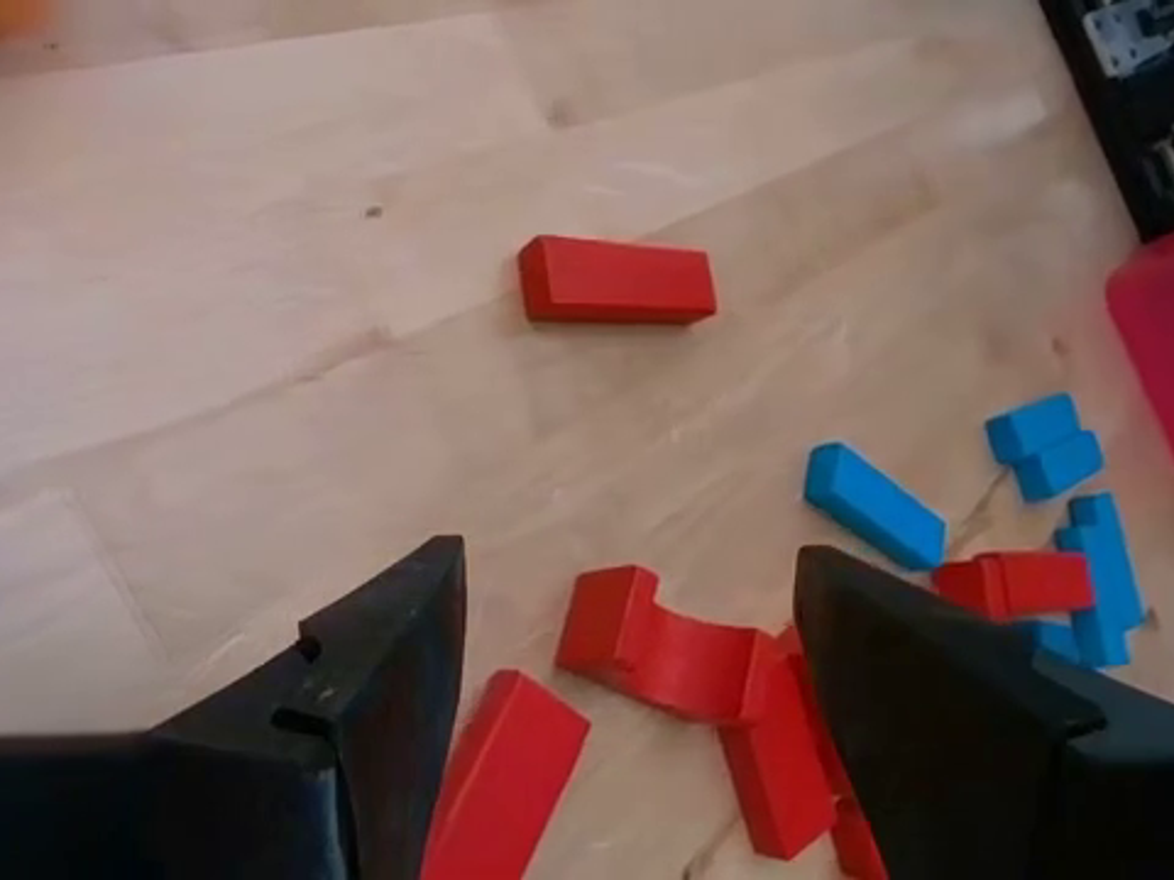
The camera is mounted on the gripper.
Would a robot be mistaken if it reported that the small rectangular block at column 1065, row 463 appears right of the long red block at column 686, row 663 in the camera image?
no
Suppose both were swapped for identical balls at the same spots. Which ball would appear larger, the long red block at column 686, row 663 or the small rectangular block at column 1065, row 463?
the long red block
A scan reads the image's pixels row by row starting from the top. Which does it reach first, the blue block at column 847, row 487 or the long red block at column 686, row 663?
the blue block
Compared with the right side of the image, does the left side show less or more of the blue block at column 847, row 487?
less
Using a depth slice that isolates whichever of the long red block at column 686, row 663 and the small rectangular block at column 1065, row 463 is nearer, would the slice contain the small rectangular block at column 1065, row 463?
no
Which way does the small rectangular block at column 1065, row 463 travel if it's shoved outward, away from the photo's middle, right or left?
right
